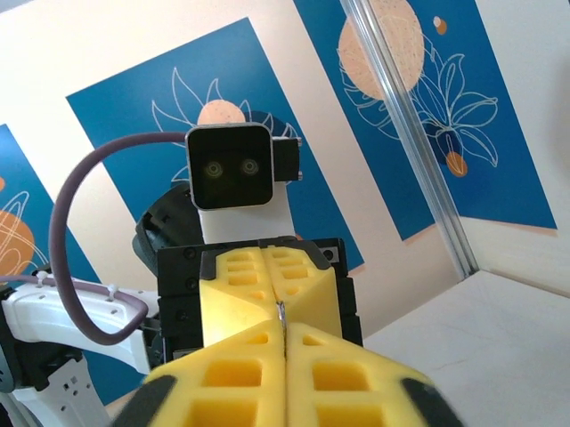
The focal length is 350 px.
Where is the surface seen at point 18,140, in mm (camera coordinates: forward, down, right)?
(691, -147, -529)

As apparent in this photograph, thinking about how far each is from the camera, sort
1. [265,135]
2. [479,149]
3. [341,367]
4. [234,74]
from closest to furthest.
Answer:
[341,367] < [265,135] < [479,149] < [234,74]

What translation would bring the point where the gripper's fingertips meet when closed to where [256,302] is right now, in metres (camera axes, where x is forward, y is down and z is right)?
(0.011, -0.007, -0.009)

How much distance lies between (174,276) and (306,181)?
64.4 cm

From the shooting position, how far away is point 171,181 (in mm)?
748

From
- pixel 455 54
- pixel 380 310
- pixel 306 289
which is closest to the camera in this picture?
pixel 306 289

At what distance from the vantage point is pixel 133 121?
725 millimetres

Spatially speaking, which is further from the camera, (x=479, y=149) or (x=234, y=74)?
(x=234, y=74)

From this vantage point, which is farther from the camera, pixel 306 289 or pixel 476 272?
pixel 476 272

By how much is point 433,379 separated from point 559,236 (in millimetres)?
325

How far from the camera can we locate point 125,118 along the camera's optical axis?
72.2 centimetres

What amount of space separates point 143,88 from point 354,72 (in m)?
0.464

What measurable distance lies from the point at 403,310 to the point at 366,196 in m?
0.303

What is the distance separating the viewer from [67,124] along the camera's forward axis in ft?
2.310

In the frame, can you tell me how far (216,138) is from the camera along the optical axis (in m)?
0.170

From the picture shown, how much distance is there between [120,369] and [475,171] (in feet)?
2.830

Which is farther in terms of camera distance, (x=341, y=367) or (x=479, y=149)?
(x=479, y=149)

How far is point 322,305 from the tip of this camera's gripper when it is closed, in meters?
0.025

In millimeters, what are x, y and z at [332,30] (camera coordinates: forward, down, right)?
(782, -411, 111)

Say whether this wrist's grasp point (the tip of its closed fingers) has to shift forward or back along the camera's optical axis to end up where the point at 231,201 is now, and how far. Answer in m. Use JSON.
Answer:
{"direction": "forward", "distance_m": 0.084}

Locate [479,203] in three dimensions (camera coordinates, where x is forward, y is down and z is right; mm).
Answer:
(742, -22, 419)

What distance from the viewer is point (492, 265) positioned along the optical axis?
803 mm

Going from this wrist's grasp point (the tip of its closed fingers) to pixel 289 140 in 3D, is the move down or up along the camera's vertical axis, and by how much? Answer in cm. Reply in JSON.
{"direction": "up", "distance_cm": 7.1}

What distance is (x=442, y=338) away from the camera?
26.09 inches

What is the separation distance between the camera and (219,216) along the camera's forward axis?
0.599 ft

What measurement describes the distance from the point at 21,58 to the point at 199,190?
0.753 meters

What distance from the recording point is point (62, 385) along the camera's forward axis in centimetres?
40.2
